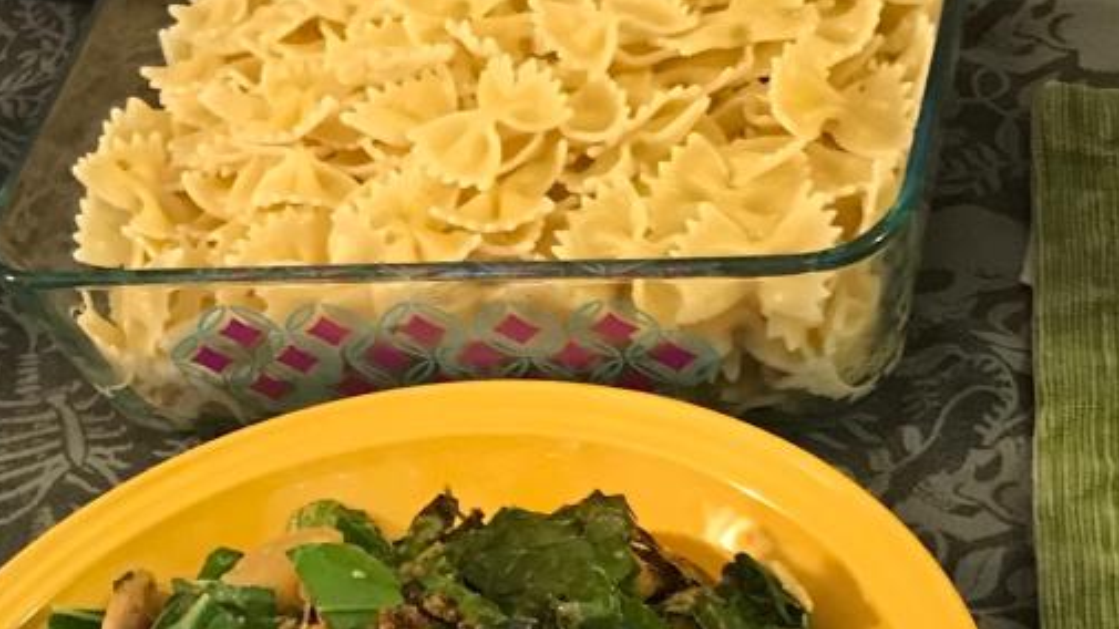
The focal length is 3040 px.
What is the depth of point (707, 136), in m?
0.862
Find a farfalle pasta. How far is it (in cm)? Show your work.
Pixel: (532, 105)
Opposite edges: (78, 169), (925, 60)
Size in pixels = √((925 - 78)² + (169 - 60)²) = 854 px
True size ≈ 24.8 cm
Distance from the camera = focal length × true size / size in pixels = 3040 × 24.8 / 854 = 88.3 cm
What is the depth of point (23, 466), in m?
0.964
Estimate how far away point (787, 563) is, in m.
0.786
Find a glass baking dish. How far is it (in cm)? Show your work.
Pixel: (488, 297)
Opposite edges: (7, 289), (960, 9)
Size in pixels = √((960 - 7)² + (289 - 9)²) = 993 px
True size ≈ 28.7 cm
Distance from the camera = focal length × true size / size in pixels = 3040 × 28.7 / 993 = 87.9 cm
